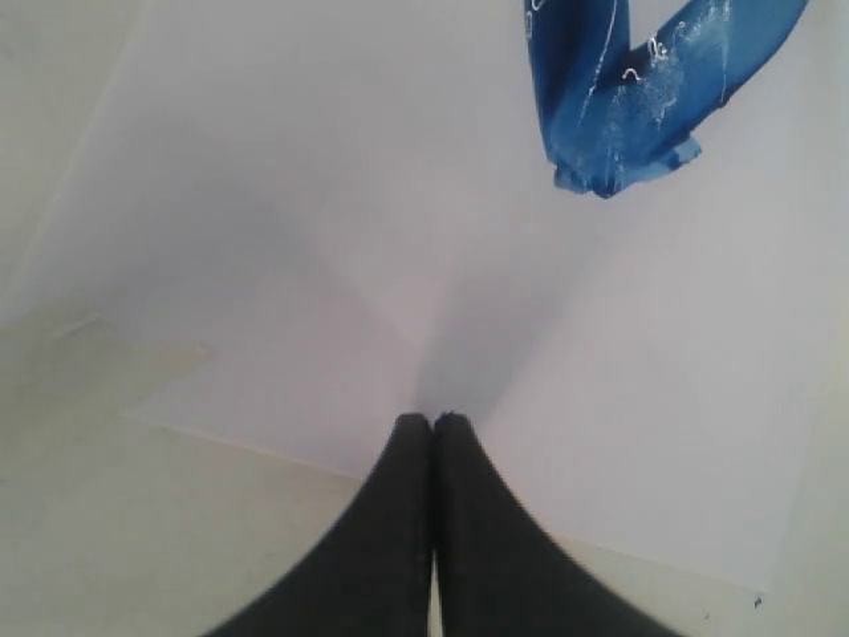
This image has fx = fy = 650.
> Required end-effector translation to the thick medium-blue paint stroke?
right 4.5 cm, up 5.8 cm, forward 6.0 cm
